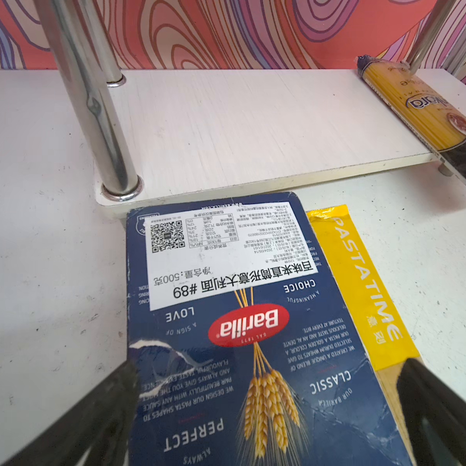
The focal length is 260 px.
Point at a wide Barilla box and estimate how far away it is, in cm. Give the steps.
Pixel: (248, 355)
Opposite edges: (127, 331), (355, 329)
Size in pixels = √((355 - 127)² + (331 - 329)²) = 228 px
Real size ≈ 14.0 cm
Depth = focal length · real size / size in pixels = 260 · 14.0 / 228 = 16.0 cm
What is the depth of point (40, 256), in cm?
23.3
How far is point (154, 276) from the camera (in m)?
0.166
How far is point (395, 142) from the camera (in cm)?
32.3
